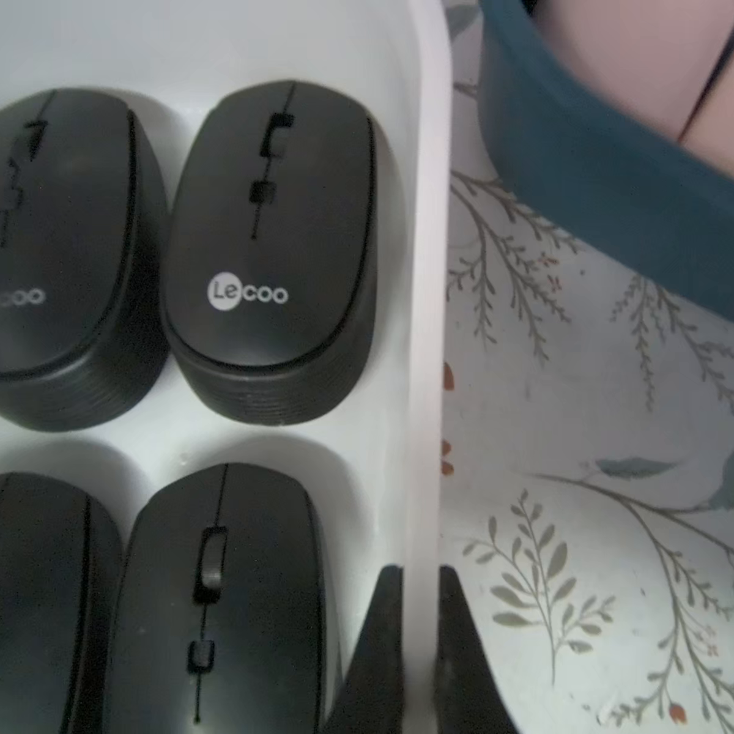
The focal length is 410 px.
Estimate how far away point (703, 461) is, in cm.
13.9
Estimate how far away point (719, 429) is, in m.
0.140
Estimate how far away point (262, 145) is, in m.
0.117
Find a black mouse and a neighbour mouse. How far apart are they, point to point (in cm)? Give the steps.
Black mouse: at (267, 292), depth ~ 10.7 cm
Neighbour mouse: at (222, 643), depth ~ 10.0 cm
Offset across the image ~ 8.1 cm
Depth offset = 10.7 - 10.0 = 0.7 cm
Straight-line distance = sqrt(offset across the image**2 + depth offset**2) = sqrt(8.1**2 + 0.7**2) = 8.1 cm
